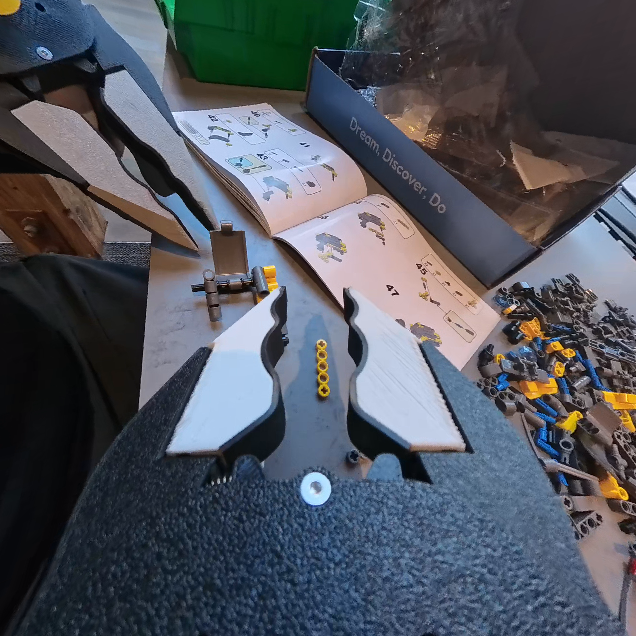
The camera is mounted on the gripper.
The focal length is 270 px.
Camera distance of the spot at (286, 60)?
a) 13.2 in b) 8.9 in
a)
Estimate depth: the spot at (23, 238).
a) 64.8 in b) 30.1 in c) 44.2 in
b)
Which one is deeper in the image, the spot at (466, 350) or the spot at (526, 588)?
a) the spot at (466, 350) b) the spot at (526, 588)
a)
